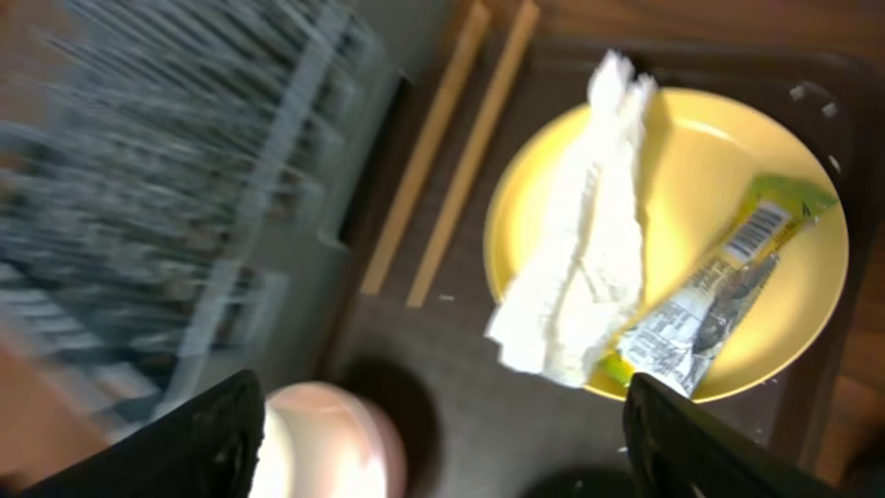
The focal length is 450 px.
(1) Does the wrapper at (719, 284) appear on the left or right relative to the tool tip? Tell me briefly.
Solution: The wrapper at (719, 284)? right.
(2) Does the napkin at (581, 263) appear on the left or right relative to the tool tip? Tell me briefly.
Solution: The napkin at (581, 263)? right.
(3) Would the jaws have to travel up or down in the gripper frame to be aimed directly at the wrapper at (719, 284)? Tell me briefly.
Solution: Go down.
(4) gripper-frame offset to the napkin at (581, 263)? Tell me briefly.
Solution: Move 0.086 m right, 0.052 m down and 0.175 m forward.
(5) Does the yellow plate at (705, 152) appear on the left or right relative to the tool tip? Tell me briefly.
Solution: The yellow plate at (705, 152)? right.
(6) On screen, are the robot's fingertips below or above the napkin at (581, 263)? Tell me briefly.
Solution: In the camera image, the robot's fingertips are below the napkin at (581, 263).
